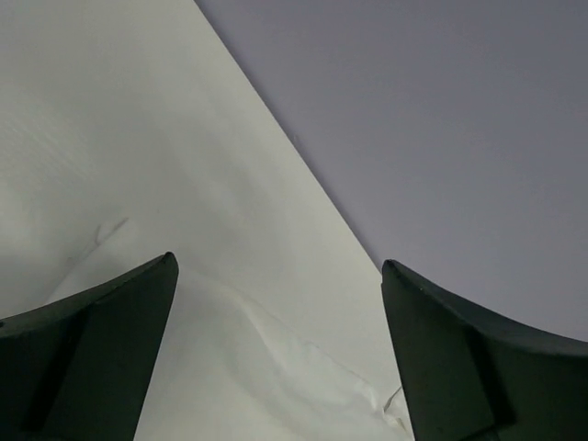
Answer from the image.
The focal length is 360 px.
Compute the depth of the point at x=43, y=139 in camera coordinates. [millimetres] 209
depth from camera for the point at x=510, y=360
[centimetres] 6.1
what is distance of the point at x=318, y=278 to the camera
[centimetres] 37.4
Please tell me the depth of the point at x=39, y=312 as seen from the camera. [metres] 0.086
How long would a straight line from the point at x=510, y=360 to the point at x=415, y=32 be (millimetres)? 215
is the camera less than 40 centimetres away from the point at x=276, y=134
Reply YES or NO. YES.
